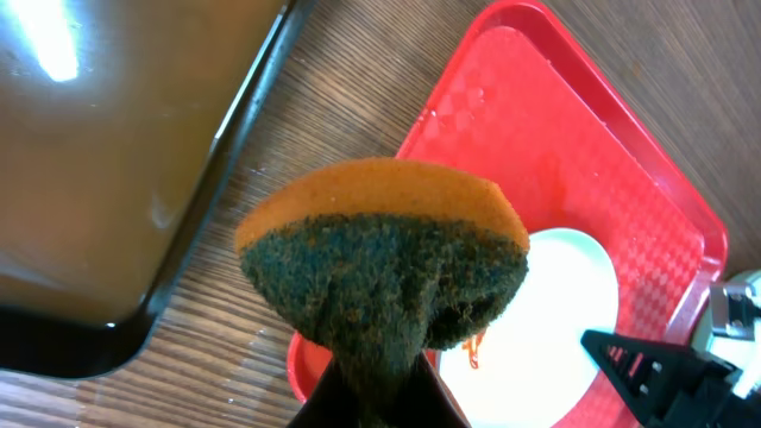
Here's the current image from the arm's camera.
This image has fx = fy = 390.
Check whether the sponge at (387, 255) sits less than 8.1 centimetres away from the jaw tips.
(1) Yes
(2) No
(1)

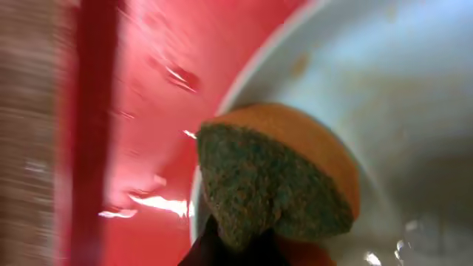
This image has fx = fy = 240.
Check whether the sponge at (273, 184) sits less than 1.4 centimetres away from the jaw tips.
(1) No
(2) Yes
(1)

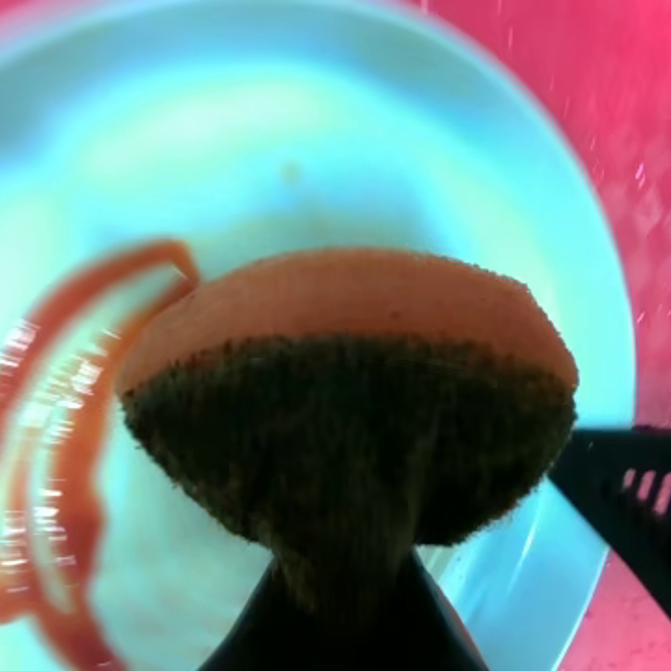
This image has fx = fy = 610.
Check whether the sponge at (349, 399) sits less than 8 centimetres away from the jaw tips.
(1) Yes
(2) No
(1)

